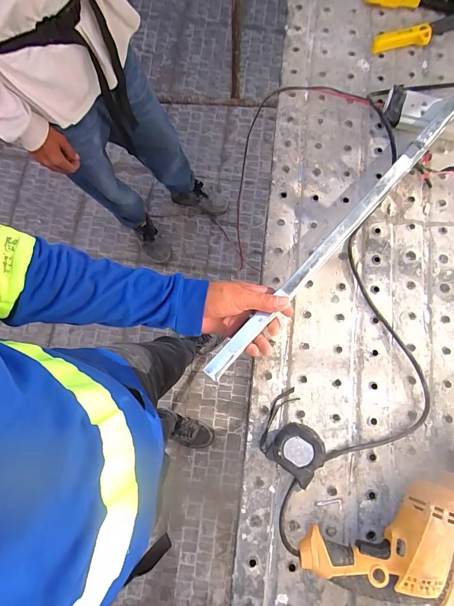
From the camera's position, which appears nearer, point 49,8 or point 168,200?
point 49,8

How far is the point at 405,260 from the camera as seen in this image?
0.512 metres

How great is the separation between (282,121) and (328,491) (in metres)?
0.612

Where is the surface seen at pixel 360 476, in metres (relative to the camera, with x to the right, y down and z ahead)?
(0.189, 0.246, 0.423)

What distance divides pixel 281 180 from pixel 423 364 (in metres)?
0.375

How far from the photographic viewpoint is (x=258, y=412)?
457mm

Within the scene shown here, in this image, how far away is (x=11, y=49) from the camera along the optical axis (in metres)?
0.628

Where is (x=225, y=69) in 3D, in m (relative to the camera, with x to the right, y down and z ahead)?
(-0.005, -1.262, 1.887)

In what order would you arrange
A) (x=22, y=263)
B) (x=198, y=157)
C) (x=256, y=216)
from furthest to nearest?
(x=198, y=157) → (x=256, y=216) → (x=22, y=263)

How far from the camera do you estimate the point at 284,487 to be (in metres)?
0.427

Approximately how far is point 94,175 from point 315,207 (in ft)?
2.195

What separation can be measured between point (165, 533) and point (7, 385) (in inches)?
48.81

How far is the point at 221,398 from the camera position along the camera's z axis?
1330mm

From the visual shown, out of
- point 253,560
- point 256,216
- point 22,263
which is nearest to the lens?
point 22,263

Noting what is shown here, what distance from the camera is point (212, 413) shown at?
1.313 meters

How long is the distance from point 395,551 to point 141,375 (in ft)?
1.499

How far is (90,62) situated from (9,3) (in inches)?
6.78

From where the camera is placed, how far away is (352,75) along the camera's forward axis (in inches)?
24.12

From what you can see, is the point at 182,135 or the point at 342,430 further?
the point at 182,135

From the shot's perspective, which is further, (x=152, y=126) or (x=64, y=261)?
(x=152, y=126)

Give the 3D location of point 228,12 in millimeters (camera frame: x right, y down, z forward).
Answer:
(17, -1593, 1940)

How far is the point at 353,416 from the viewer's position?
0.449 meters

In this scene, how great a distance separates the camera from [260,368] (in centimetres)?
47.5
